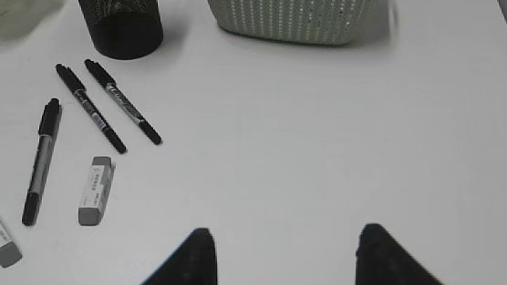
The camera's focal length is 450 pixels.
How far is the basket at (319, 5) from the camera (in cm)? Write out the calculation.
Physical size: about 17.2 cm
Edges: (210, 5), (370, 5)
Size in the image = 370 - 210 = 160 px
Distance = focal length * physical size / size in the image = 450 * 17.2 / 160 = 48.4 cm
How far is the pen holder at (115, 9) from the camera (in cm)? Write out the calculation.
Physical size: about 7.1 cm
Edges: (84, 16), (156, 2)
Size in the image = sqrt((156 - 84)^2 + (16 - 2)^2) = 73 px
Distance = focal length * physical size / size in the image = 450 * 7.1 / 73 = 43.8 cm
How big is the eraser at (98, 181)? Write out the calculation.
Physical size: about 6.3 cm
Edges: (87, 225), (105, 156)
Size in the image = sqrt((105 - 87)^2 + (225 - 156)^2) = 71 px
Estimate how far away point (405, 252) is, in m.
0.10
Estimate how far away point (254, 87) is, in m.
0.46
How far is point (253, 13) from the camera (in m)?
0.48
